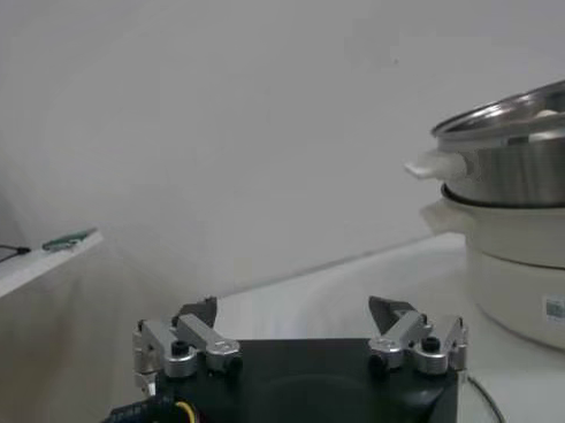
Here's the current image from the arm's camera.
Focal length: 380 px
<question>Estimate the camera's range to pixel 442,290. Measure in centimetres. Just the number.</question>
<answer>52.2</answer>
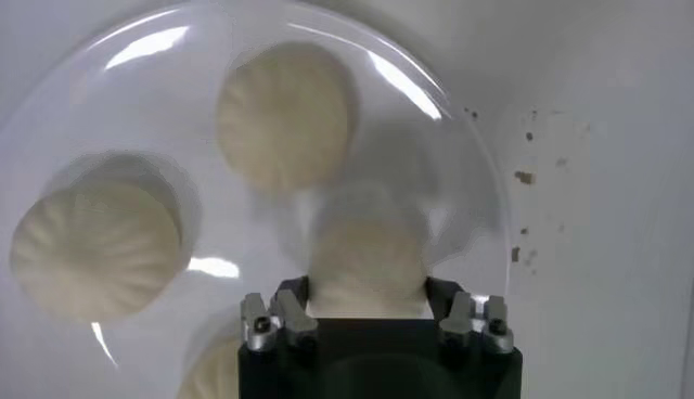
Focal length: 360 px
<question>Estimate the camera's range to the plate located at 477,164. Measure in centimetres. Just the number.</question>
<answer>23.4</answer>
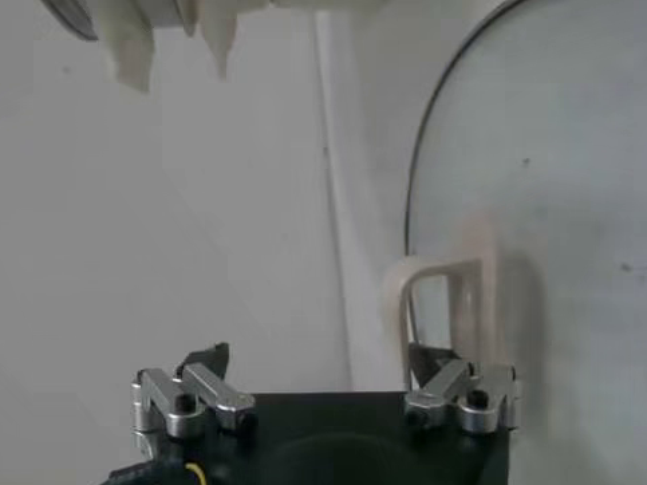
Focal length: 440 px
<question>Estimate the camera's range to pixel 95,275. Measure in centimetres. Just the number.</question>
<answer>56.4</answer>
